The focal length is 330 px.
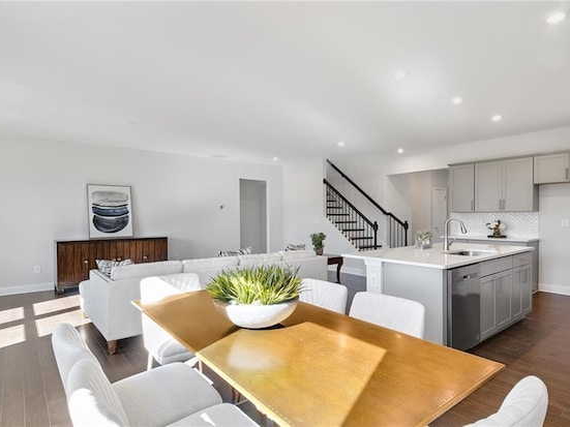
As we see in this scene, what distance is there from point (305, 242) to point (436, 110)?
16.1 ft

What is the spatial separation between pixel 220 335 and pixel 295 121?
3.87 m

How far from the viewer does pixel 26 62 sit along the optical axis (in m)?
3.01

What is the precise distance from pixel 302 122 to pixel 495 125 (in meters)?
2.95

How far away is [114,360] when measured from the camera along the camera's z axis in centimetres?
310

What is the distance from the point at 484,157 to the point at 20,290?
336 inches

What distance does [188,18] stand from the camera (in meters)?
2.33

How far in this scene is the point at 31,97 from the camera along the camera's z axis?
12.8 feet

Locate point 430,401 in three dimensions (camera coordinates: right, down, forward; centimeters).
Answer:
(42, 55, 97)

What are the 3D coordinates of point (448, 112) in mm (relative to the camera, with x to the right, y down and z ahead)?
(2158, -1337, 4385)

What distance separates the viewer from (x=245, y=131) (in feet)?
17.8

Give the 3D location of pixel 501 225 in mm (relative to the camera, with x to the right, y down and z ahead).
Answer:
(3922, 223, 6017)

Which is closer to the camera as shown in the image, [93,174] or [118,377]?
[118,377]

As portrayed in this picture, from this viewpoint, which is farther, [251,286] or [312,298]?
[312,298]

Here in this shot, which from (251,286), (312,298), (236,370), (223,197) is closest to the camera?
(236,370)

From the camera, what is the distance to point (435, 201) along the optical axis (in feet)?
28.7

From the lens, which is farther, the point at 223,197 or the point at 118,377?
the point at 223,197

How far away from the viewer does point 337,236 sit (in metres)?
7.78

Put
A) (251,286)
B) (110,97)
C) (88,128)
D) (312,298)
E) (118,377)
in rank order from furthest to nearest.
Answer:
(88,128) → (110,97) → (118,377) → (312,298) → (251,286)

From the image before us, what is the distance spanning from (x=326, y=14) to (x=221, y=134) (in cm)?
360

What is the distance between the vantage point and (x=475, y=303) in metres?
3.13

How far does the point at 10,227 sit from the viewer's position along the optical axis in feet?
18.7

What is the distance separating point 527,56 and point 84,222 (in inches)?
274
